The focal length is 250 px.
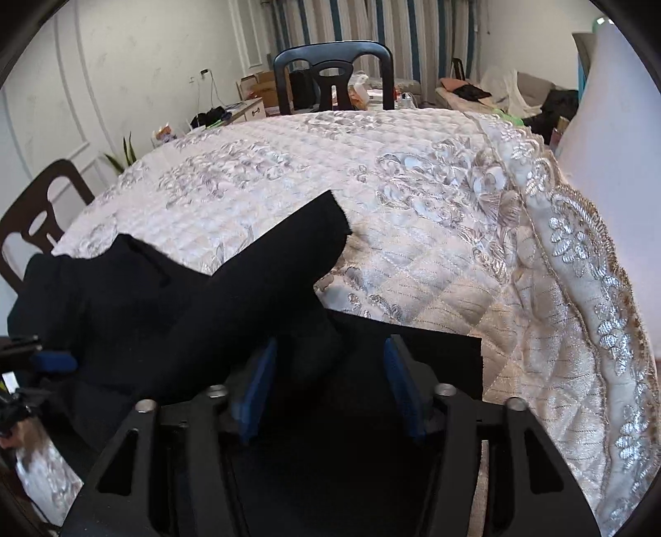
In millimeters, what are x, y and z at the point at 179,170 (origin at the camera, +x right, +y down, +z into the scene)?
(-243, -175, 334)

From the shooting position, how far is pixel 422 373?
8.8 centimetres

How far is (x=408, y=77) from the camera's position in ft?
8.875

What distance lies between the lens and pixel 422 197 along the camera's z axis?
0.202 metres

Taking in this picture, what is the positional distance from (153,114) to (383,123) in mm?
2044

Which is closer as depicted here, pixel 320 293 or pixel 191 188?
pixel 320 293

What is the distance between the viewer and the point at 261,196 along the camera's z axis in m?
0.233

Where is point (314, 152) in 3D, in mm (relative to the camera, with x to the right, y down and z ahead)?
(-18, -154, 285)

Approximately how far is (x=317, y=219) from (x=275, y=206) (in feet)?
0.332

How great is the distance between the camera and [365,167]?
0.801ft

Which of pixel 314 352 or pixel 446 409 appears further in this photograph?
pixel 314 352

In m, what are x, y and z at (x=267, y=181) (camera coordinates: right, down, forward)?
(-0.065, -0.102, 0.251)

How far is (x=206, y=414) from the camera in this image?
0.065 meters

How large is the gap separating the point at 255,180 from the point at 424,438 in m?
0.272

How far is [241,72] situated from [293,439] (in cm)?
365.1

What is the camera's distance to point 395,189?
212 millimetres

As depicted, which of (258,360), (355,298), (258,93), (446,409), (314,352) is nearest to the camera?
(446,409)

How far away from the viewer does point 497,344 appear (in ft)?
0.386

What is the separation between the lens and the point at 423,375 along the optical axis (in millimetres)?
87

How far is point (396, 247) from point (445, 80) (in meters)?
3.453

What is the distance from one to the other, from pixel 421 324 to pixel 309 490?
0.102 meters

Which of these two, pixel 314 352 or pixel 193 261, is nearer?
pixel 314 352

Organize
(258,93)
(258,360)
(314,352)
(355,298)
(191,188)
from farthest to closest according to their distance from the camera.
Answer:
(258,93) > (191,188) > (355,298) > (314,352) > (258,360)
